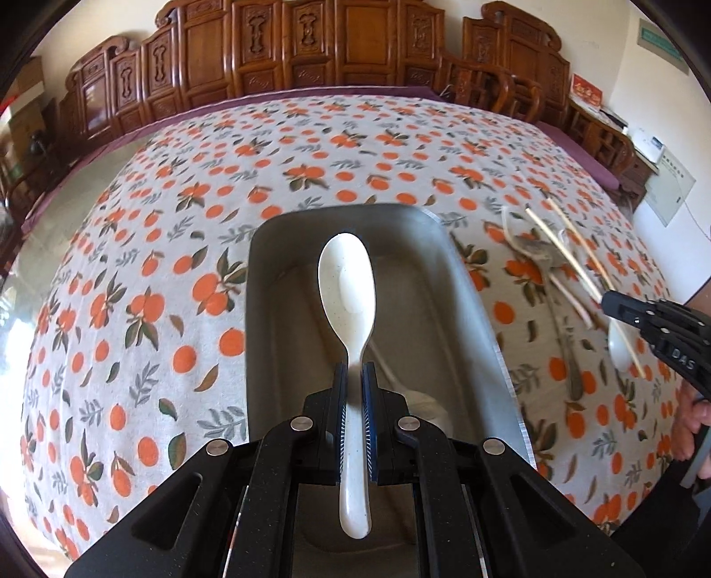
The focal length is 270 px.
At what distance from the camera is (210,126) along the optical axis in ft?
1.318

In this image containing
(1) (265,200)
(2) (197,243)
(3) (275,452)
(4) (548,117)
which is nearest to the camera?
(3) (275,452)

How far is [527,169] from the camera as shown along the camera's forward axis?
1.139ft

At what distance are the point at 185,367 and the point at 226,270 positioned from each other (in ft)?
0.287

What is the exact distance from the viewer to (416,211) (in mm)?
177

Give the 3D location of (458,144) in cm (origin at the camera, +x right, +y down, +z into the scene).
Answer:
(16.6, -25.4, 36.3)

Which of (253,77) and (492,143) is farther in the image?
(253,77)

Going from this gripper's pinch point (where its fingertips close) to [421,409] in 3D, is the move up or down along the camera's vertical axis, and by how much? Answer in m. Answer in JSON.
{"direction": "down", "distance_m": 0.032}

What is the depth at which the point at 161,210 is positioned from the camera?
10.11 inches

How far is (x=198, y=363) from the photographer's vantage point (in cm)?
16.6

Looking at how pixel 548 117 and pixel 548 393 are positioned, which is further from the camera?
pixel 548 117

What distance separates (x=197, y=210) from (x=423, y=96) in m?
1.029

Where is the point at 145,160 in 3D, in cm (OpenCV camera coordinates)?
(-39.4, -26.7, 34.5)

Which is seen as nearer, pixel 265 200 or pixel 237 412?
pixel 237 412

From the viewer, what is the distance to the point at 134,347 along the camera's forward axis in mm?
167

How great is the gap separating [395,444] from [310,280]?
15.2cm

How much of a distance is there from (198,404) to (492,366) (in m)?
0.180

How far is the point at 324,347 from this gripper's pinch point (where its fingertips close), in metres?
0.051

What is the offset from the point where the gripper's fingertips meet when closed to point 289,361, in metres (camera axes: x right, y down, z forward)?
(-0.043, 0.003, 0.040)

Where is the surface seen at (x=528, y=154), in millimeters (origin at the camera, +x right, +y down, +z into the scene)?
(329, -281, 388)

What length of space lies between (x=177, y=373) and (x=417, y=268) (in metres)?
0.198

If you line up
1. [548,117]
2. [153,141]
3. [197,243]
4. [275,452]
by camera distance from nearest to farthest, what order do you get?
[275,452], [197,243], [153,141], [548,117]

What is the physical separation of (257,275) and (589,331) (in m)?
0.291

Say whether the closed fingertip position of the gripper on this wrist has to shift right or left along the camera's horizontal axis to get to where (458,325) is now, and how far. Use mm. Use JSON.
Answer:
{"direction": "right", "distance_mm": 65}

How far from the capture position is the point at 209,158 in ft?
1.051

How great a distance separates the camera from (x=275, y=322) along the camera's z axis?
0.600ft

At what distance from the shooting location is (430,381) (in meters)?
0.168
